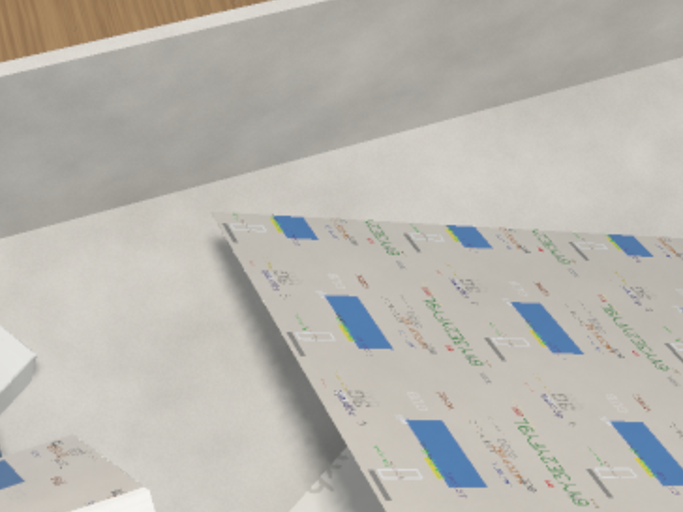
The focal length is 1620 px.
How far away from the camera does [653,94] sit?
0.684m

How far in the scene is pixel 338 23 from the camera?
21.20 inches

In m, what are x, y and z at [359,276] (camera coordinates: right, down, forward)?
(0.006, 0.007, 0.538)

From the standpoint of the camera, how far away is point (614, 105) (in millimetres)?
677

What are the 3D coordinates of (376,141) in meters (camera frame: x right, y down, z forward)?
(0.014, -0.045, 0.641)

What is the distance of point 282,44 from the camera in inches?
21.08

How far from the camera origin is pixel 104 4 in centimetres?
64.2

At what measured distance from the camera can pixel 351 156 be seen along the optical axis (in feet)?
2.085

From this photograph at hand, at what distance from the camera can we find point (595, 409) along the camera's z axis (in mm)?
499

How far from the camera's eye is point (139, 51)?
1.642 ft

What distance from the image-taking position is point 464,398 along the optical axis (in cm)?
48.5
